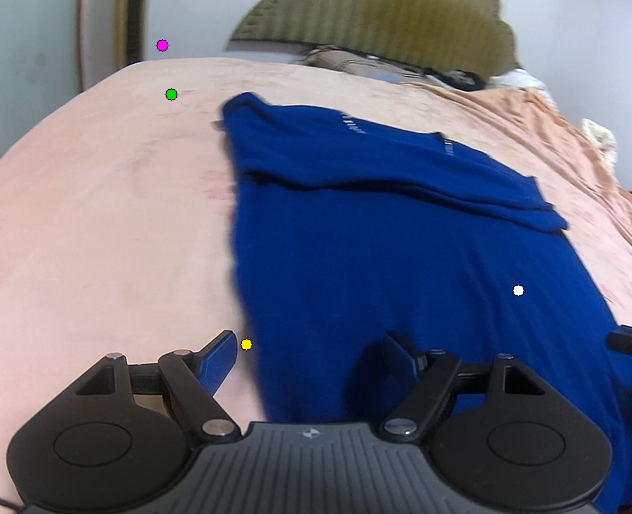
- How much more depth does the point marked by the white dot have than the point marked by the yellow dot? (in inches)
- roughly 2.8 inches
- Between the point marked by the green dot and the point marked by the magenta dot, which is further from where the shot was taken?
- the point marked by the magenta dot
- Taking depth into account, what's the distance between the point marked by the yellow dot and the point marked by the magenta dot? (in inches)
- roughly 58.8 inches
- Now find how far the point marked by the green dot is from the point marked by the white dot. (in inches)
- roughly 20.0 inches
